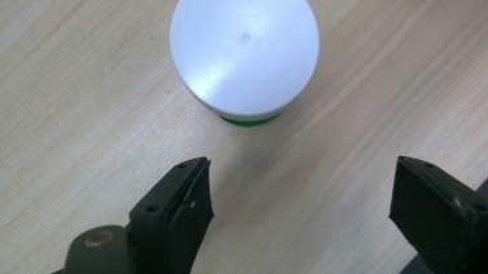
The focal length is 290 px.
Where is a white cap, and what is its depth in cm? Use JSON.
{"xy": [244, 42], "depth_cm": 7.6}
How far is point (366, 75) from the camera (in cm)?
13.6
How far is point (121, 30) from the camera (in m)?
0.123
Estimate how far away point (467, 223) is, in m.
0.066
